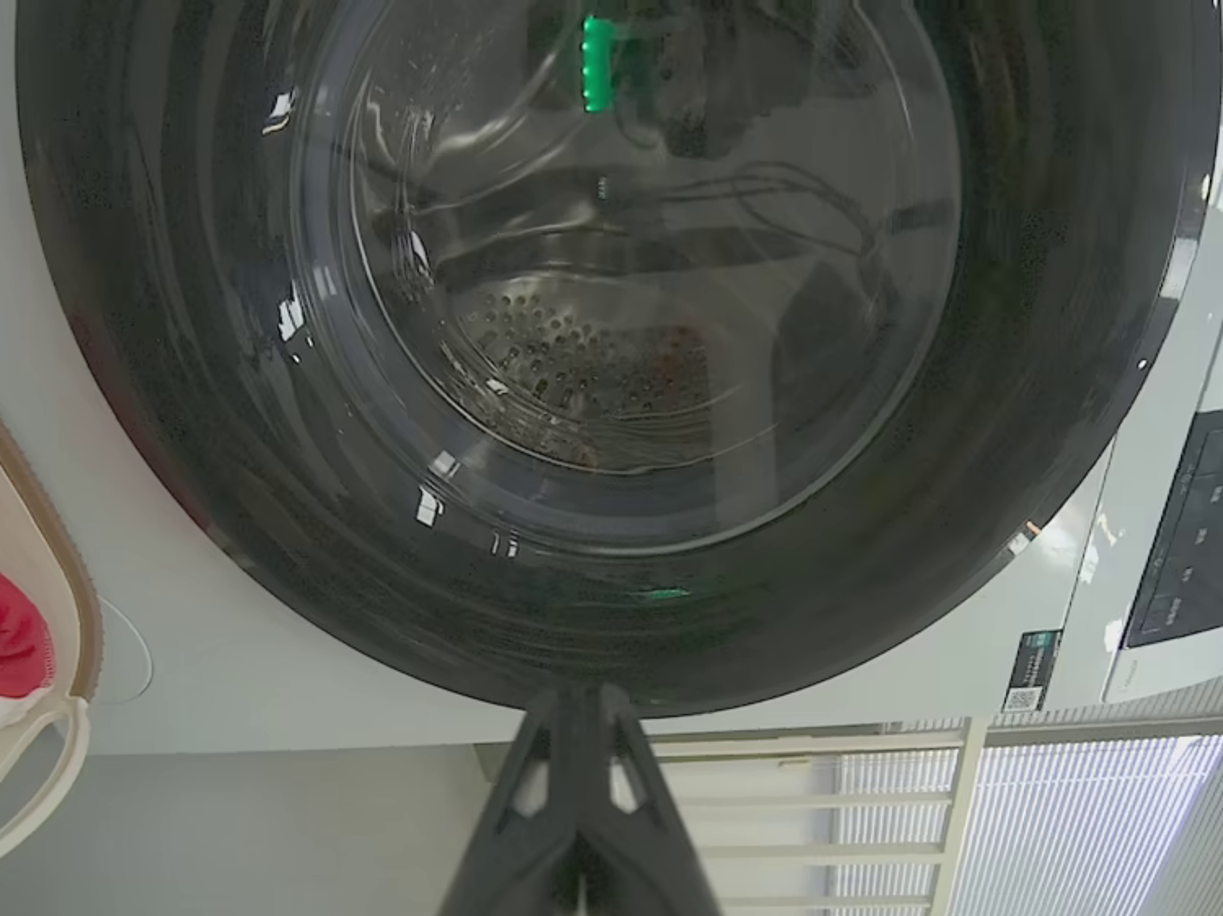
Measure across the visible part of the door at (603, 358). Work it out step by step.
Real size ~ 48.5 cm
Edge pixels: (90, 358), (1153, 358)
Size in the image = 1153 - 90 = 1063 px
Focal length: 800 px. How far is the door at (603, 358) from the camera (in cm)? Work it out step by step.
Depth = focal length * real size / size in the image = 800 * 48.5 / 1063 = 36.5 cm
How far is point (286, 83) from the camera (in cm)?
33.8
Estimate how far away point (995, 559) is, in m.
0.399
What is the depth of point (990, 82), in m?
0.307
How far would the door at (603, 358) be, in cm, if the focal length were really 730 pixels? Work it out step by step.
Depth = focal length * real size / size in the image = 730 * 48.5 / 1063 = 33.3 cm
